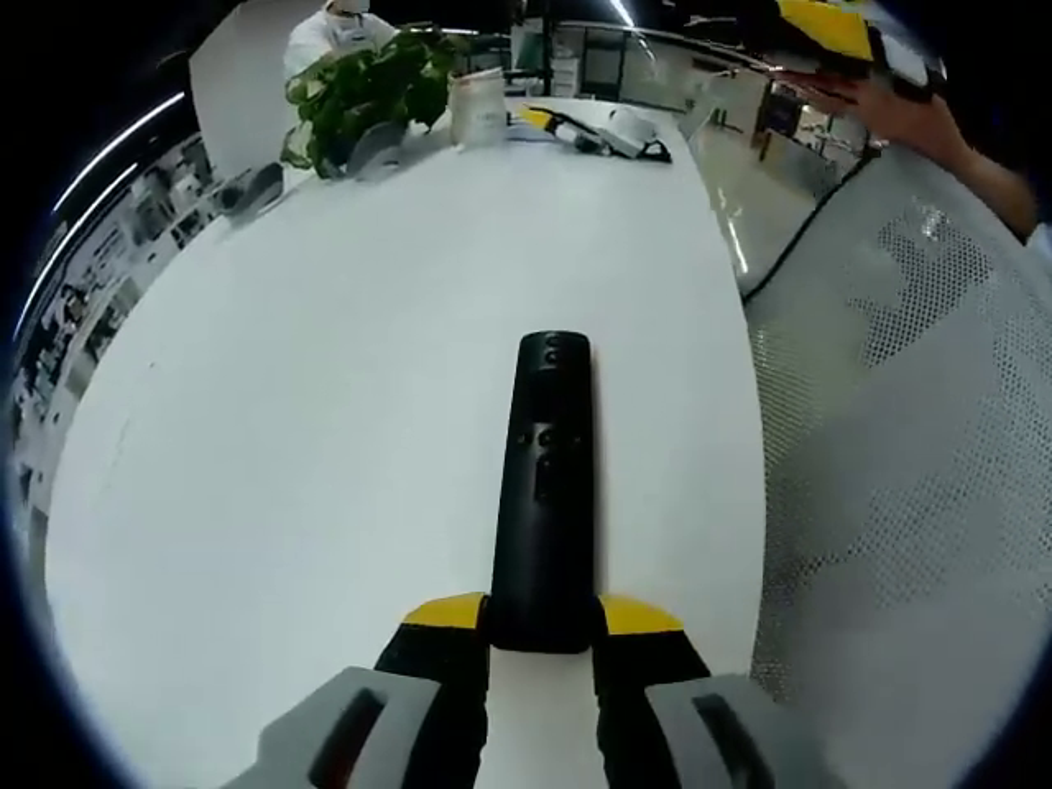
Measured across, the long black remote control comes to 0.035 m.
